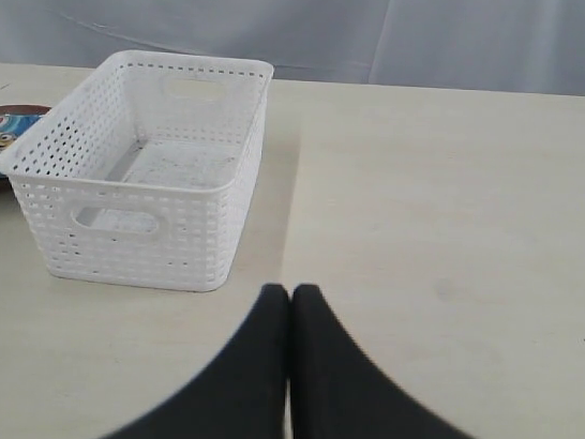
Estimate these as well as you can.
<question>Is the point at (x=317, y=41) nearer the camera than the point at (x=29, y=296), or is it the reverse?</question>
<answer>The point at (x=29, y=296).</answer>
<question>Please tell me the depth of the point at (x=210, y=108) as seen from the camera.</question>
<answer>50.1 cm.</answer>
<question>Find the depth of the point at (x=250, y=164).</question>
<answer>40.9 cm.</answer>
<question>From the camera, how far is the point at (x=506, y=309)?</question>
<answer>37.4 cm.</answer>
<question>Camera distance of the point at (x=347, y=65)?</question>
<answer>102.7 cm.</answer>
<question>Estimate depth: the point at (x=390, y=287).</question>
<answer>38.4 cm.</answer>
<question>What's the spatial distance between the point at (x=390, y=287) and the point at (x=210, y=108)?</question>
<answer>24.5 cm.</answer>
